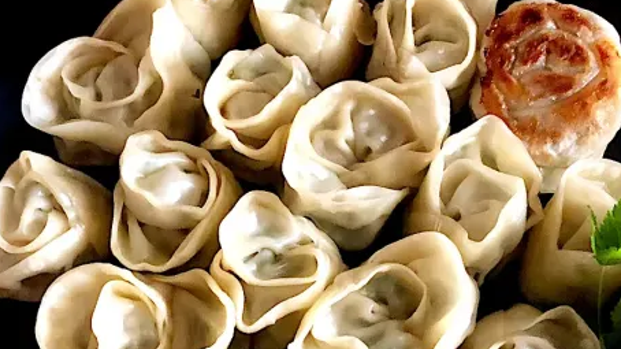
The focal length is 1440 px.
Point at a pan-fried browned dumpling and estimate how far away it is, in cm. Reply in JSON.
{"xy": [554, 81], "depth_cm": 45.6}
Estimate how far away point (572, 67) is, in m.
0.456
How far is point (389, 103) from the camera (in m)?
0.451
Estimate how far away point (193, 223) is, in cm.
45.0
